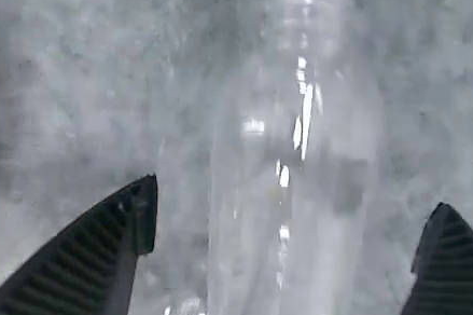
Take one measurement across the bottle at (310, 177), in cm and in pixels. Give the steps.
Physical span ~ 5.1 cm
Endpoints: (212, 168), (374, 184)
Apparent span = sqrt((374 - 212)**2 + (184 - 168)**2) = 163 px
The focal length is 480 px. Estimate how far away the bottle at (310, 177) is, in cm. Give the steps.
Distance = focal length * physical span / apparent span = 480 * 5.1 / 163 = 15.0 cm
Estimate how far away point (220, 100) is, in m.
0.141
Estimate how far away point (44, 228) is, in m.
0.163
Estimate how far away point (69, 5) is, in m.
0.133
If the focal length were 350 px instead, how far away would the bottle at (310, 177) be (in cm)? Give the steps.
Distance = focal length * physical span / apparent span = 350 * 5.1 / 163 = 11.0 cm
